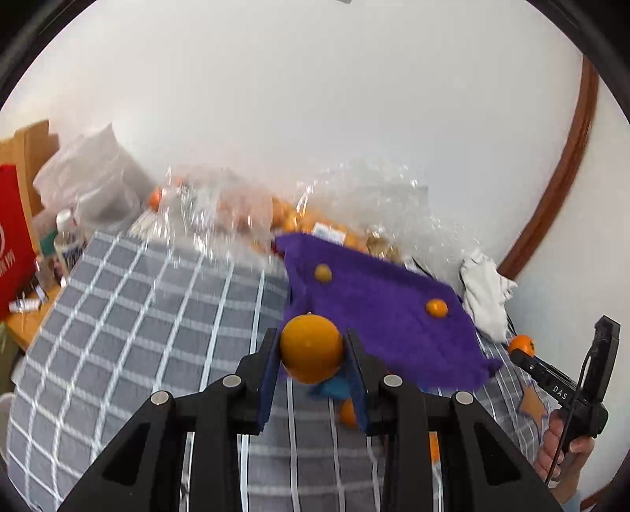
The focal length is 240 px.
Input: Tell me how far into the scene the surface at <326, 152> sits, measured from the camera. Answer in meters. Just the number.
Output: 0.434
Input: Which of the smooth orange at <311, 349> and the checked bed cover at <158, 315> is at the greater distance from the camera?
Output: checked bed cover
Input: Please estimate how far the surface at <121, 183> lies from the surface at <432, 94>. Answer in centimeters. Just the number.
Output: 64.4
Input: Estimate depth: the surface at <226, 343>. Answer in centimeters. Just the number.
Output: 23.0
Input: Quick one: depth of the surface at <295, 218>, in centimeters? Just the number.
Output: 42.0
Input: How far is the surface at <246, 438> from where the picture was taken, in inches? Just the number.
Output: 6.5
